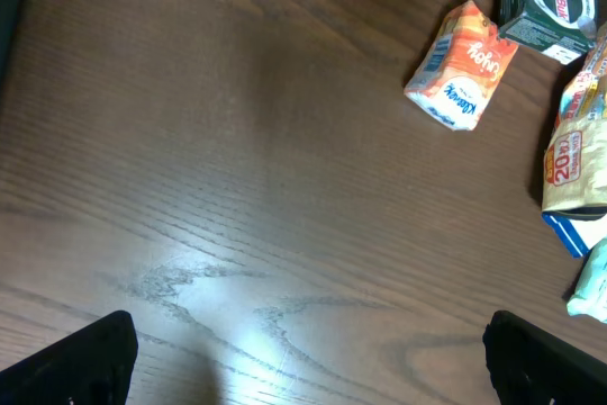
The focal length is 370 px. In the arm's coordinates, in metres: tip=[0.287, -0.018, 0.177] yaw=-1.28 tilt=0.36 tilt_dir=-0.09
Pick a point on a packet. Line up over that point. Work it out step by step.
Packet: at (453, 83)
Spot straight below the gripper: (271, 218)
Offset right in the image ≈ 0.121 m
Offset up in the image ≈ 0.096 m
Image right, in the arm's axes = (cos(yaw), sin(yaw)) = (cos(-1.28), sin(-1.28)) = (0.287, -0.958)
Image up, in the arm's axes = (-sin(yaw), cos(yaw)) = (0.958, 0.287)
Move = offset right × image right + offset up × image up = 0.121 × (0.287, -0.958) + 0.096 × (0.958, 0.287) = (0.127, -0.088) m
New position = tip + move = (0.287, -0.018) + (0.127, -0.088) = (0.414, -0.106) m
Distance to move = √(0.127² + (-0.088)²) = 0.155 m
Already lined up (within 0.02 m)? 0.155 ≥ 0.02, so no
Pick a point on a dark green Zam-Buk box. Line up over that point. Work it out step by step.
Dark green Zam-Buk box: at (550, 26)
Spot straight below the gripper: (271, 218)
Offset right in the image ≈ 0.181 m
Offset up in the image ≈ 0.134 m
Image right, in the arm's axes = (cos(yaw), sin(yaw)) = (cos(-1.28), sin(-1.28)) = (0.287, -0.958)
Image up, in the arm's axes = (-sin(yaw), cos(yaw)) = (0.958, 0.287)
Move = offset right × image right + offset up × image up = 0.181 × (0.287, -0.958) + 0.134 × (0.958, 0.287) = (0.180, -0.135) m
New position = tip + move = (0.287, -0.018) + (0.180, -0.135) = (0.467, -0.153) m
Distance to move = √(0.180² + (-0.135)²) = 0.225 m
Already lined up (within 0.02 m)? 0.225 ≥ 0.02, so no
